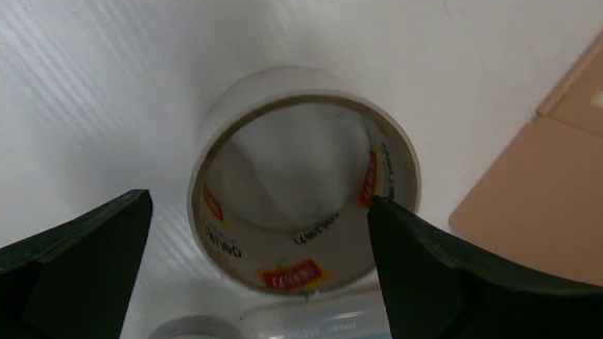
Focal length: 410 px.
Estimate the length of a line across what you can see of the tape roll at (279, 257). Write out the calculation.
Physical size ≈ 8.0 cm
Edge pixels: (230, 276), (358, 95)
Apparent size = √((358 − 230)² + (276 − 95)²) = 222 px
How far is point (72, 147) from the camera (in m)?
0.178
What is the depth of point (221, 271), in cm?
15.0
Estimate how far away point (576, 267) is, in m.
0.145
